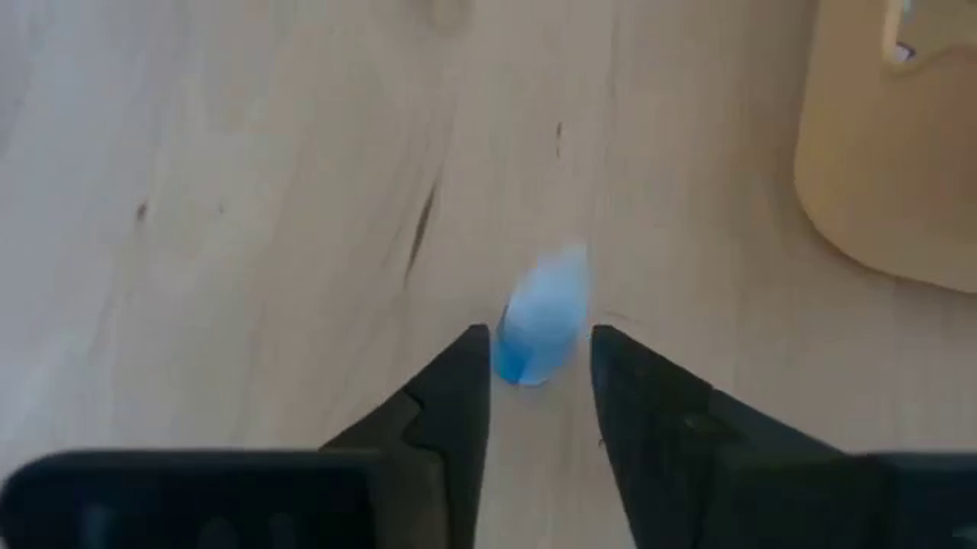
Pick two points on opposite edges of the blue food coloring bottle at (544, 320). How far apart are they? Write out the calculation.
Physical size: about 4.2 cm
Endpoints: (520, 383), (575, 244)
Size in the image = sqrt((575 - 520)^2 + (383 - 244)^2) = 149 px
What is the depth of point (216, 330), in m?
0.132
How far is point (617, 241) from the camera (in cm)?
14.2
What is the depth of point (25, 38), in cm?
15.2
